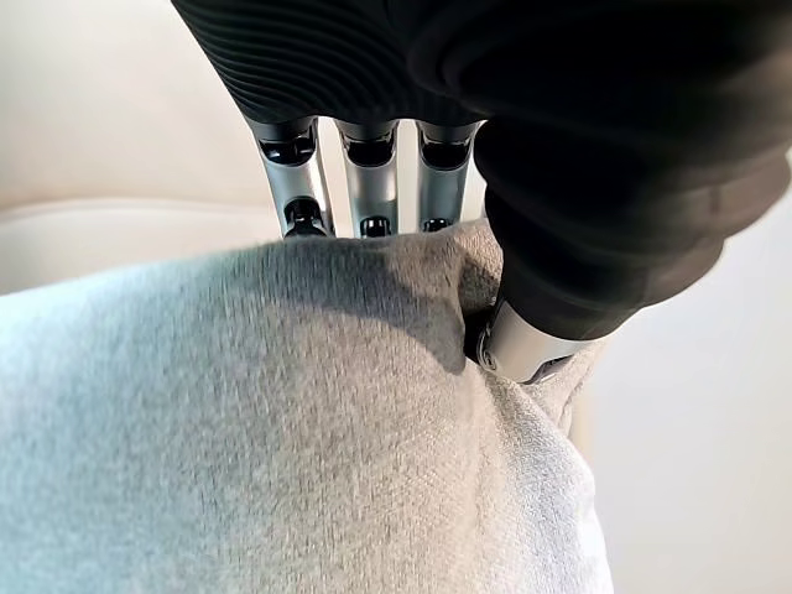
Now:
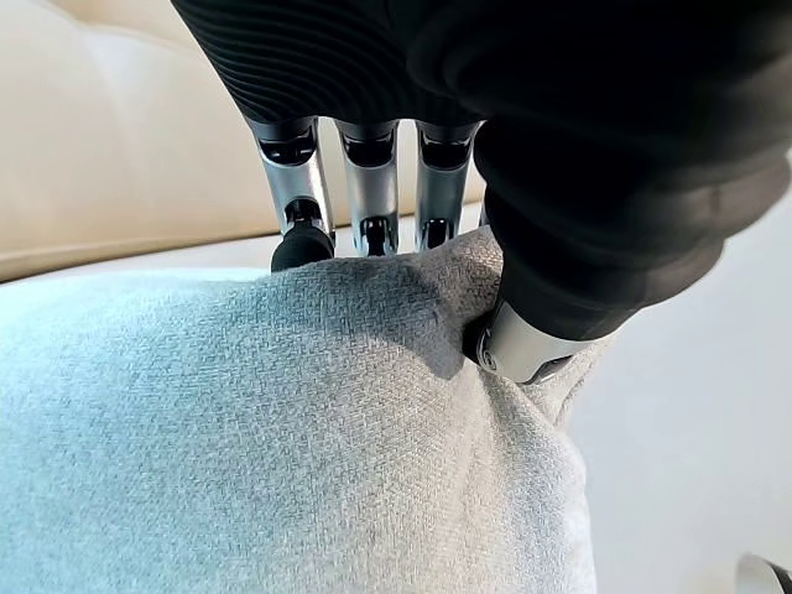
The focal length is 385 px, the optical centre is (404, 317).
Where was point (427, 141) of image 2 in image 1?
on the gripper
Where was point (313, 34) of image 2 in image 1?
on the gripper
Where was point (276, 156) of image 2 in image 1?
on the gripper
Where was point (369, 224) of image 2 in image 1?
on the gripper
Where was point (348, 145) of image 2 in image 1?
on the gripper
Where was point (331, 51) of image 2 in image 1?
on the gripper
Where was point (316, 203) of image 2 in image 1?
on the gripper
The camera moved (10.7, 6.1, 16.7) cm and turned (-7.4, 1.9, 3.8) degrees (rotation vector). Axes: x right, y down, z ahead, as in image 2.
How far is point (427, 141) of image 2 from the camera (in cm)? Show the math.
Same point in image 1: it moves with the camera, so can't triangulate
Depth ≈ 11.7 cm
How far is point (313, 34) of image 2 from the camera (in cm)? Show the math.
Same point in image 1: it moves with the camera, so can't triangulate
Depth ≈ 6.6 cm
